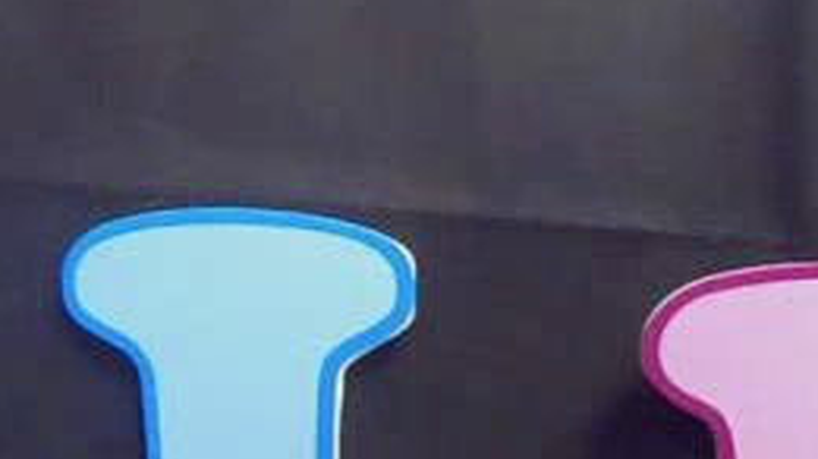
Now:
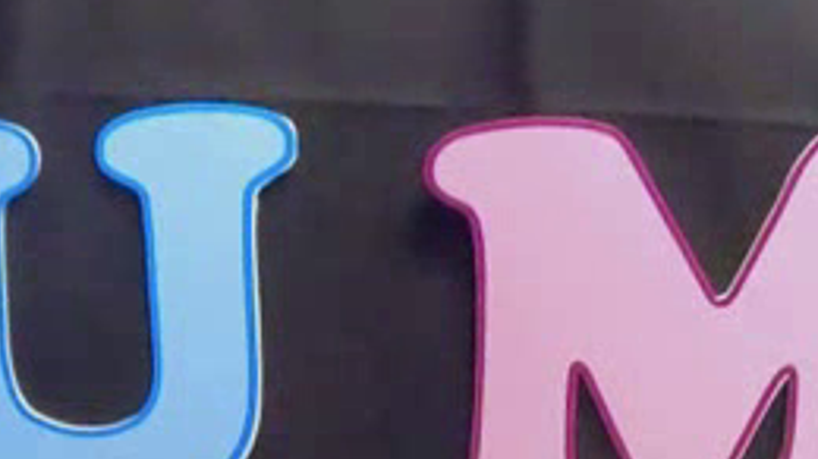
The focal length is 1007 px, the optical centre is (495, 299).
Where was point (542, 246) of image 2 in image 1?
out of view
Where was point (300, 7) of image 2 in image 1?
[426, 38]
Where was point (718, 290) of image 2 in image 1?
out of view
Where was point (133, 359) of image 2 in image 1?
out of view
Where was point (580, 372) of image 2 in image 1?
out of view
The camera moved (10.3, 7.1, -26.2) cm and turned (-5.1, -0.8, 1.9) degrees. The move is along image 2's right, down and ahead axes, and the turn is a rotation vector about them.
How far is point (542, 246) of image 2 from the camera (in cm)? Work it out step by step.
Same point in image 1: out of view, so can't triangulate
Depth by eye ≈ 62.5 cm
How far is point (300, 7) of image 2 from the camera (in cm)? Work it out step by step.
Same point in image 1: (426, 38)
Lens distortion: too large to triangulate
Depth by eye ≈ 61.8 cm
